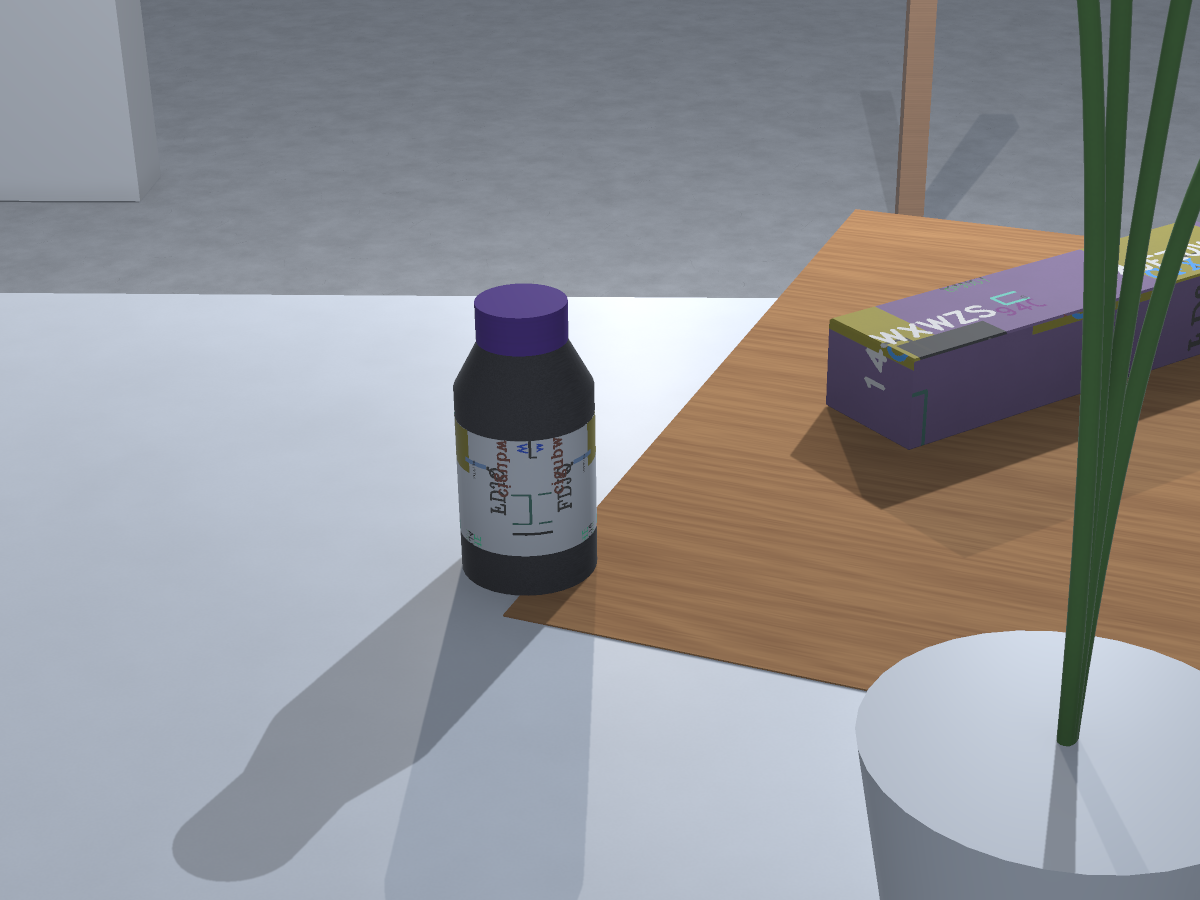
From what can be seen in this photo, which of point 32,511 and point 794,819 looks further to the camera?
point 32,511

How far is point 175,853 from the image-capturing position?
519mm

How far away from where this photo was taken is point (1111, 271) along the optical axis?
1.227 ft

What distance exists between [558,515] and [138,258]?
2542mm

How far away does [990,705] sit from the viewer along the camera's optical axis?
43.1cm

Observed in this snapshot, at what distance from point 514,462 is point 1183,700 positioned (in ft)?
0.814

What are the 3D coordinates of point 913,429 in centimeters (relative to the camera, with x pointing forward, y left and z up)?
(72.7, -11.8, 0.8)

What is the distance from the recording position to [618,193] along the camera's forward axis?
10.821ft

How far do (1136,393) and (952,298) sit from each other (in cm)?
37.3

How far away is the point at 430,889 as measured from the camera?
50.4 centimetres

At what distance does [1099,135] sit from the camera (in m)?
0.356

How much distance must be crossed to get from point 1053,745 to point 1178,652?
0.661 feet

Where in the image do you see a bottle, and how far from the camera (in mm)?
[525, 446], 613 mm

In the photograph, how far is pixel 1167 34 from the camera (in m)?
0.365

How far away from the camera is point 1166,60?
0.365 metres

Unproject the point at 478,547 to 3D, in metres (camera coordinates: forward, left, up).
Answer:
(0.637, 0.040, -0.032)

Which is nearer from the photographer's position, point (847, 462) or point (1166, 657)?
point (1166, 657)

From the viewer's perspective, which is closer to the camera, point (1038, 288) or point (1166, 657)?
point (1166, 657)
